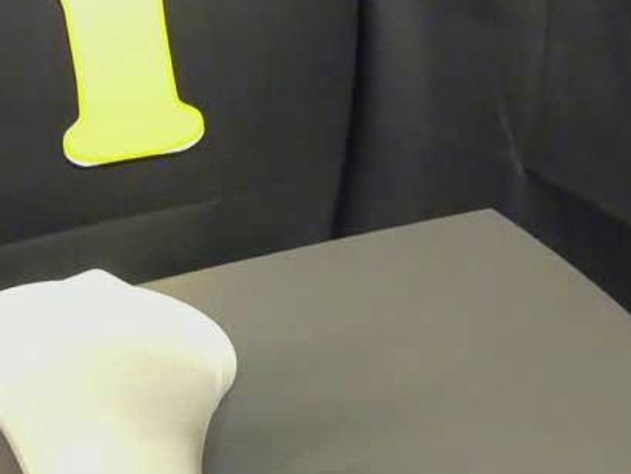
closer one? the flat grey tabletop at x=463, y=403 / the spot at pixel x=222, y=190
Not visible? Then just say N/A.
The flat grey tabletop at x=463, y=403
